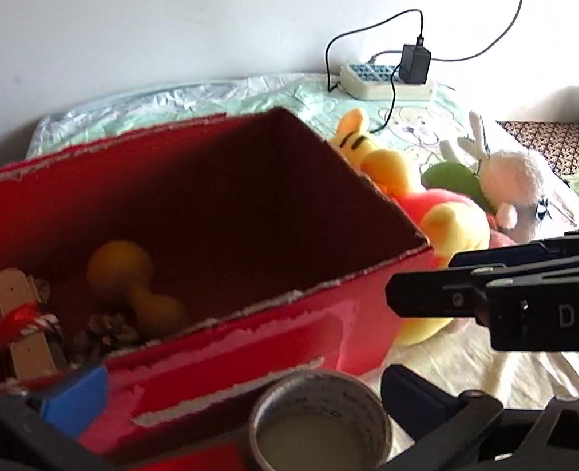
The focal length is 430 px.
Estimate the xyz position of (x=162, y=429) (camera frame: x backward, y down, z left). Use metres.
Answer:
(-0.223, 0.113, 0.073)

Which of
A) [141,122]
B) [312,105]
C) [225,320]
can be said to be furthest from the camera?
[312,105]

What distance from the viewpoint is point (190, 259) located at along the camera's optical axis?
1.267 feet

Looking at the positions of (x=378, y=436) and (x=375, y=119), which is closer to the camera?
(x=378, y=436)

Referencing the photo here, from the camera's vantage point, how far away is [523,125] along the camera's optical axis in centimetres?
104.8

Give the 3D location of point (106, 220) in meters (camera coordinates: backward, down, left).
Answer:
(-0.336, -0.015, 0.153)

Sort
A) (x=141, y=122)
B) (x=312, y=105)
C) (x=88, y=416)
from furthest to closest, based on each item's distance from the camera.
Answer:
1. (x=312, y=105)
2. (x=141, y=122)
3. (x=88, y=416)

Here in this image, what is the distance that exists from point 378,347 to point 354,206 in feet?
0.328

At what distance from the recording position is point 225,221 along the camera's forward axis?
0.401 meters

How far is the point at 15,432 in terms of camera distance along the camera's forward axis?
0.211 feet

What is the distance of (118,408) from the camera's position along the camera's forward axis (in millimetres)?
188

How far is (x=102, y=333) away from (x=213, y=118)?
188mm

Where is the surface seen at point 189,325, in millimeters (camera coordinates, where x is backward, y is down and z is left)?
(-304, 66, 73)

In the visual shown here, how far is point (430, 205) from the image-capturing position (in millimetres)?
292

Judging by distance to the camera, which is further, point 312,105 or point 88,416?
point 312,105

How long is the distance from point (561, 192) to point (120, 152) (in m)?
0.610

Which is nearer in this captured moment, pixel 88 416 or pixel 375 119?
pixel 88 416

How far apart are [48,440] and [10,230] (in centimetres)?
29.1

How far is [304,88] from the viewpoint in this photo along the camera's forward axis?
0.691 m

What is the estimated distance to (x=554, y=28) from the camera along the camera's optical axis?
0.879 meters

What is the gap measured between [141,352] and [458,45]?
91.8 centimetres

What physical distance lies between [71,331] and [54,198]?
10.8cm

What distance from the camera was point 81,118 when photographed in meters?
0.585
